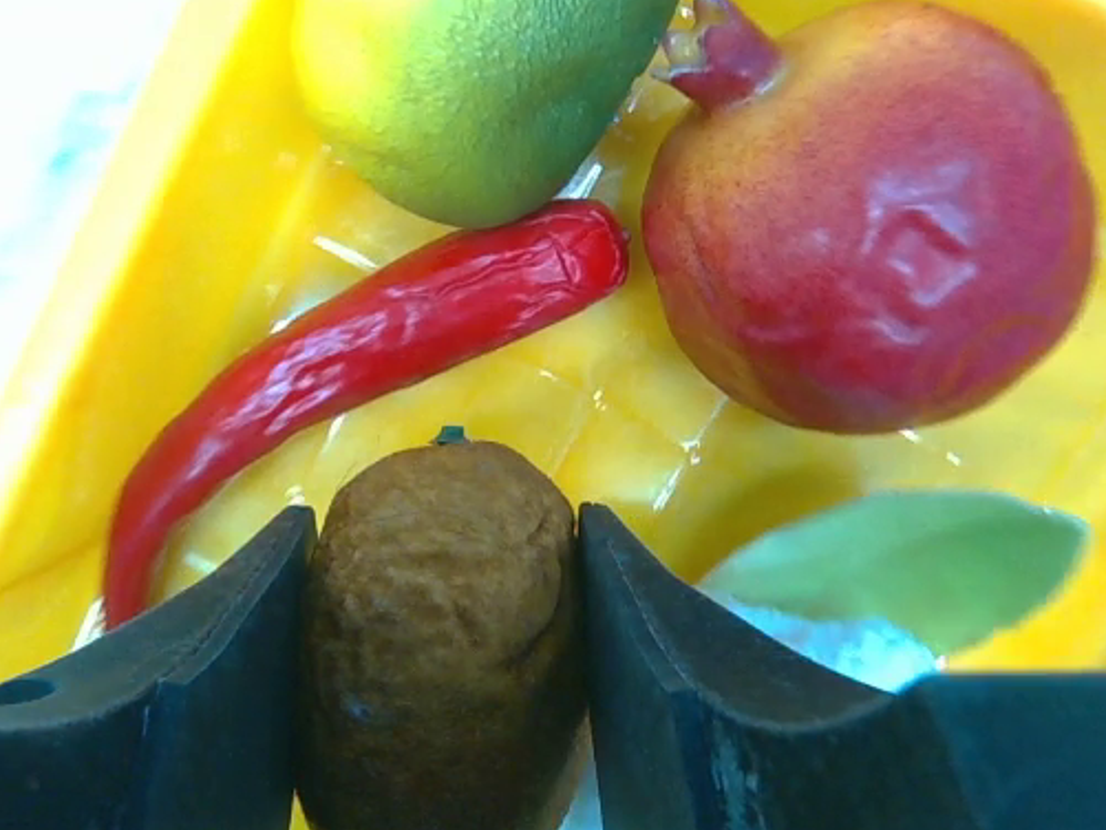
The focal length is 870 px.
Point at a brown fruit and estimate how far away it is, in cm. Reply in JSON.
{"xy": [438, 694], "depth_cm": 11.0}
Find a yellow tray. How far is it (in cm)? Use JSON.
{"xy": [62, 387], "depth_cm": 14.2}
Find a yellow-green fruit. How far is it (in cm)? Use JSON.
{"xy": [493, 12], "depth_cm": 12.4}
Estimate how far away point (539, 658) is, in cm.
11.7
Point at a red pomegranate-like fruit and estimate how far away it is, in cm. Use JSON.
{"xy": [868, 213], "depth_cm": 12.5}
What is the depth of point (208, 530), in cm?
20.8
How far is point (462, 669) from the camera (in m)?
0.111
